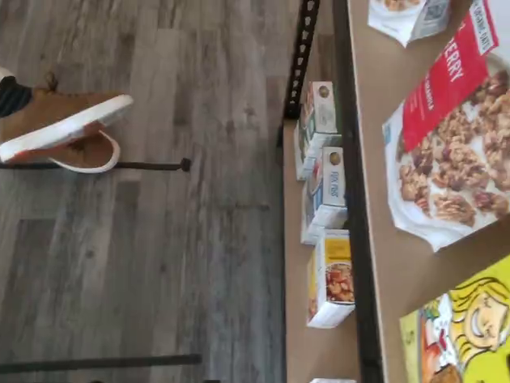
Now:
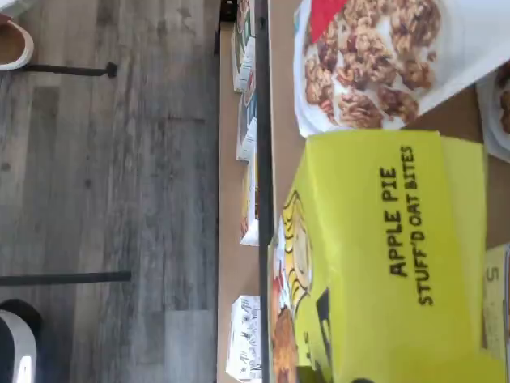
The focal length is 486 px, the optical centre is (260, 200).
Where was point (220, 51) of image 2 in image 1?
[283, 145]
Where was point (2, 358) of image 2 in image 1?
out of view
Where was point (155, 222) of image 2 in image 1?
[225, 305]
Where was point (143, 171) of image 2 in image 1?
[213, 256]
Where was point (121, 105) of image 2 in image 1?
[194, 195]
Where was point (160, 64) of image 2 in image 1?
[228, 158]
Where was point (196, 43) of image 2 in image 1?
[260, 138]
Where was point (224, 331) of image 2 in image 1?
out of view
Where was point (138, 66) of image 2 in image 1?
[208, 161]
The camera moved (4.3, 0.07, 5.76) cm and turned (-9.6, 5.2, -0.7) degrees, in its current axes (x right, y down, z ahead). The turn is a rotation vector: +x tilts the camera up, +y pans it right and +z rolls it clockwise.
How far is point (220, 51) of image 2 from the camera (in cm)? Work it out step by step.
Match in image 1: (283, 145)
Lens distortion: small
Corrected for the turn = (283, 145) rotated by (9.6, -5.2, 0.7) degrees = (240, 60)
Parallax in x = 240 - 220 = 20 px
Pixels from centre = 240 - 260 = -20 px
Depth = (focal length * move right - pixels from centre * move ahead) / parallax = (486 * 4.3 - (-20) * 5.76) / 20 = (2089.8 - (-115.2)) / 20 = 2205 / 20 = 110.2 cm
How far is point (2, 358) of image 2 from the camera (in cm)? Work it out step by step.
Match in image 1: out of view, so can't triangulate
Estimated depth: about 60.8 cm
